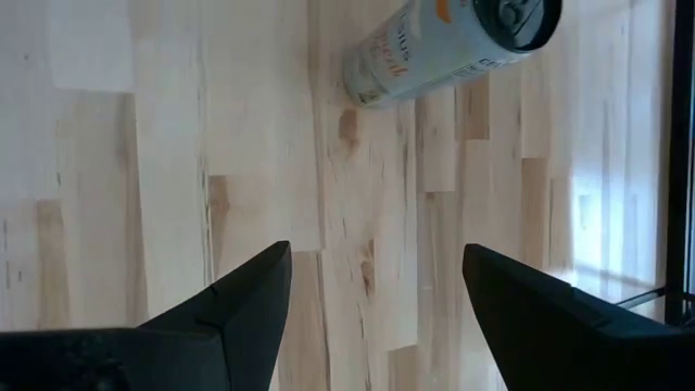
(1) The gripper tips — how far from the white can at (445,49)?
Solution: 126 mm.
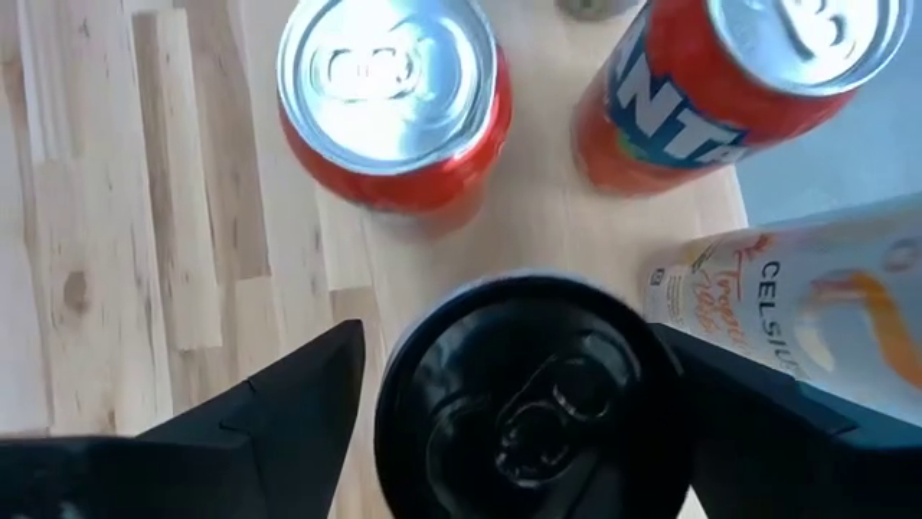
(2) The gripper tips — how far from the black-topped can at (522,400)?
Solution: 30 mm.
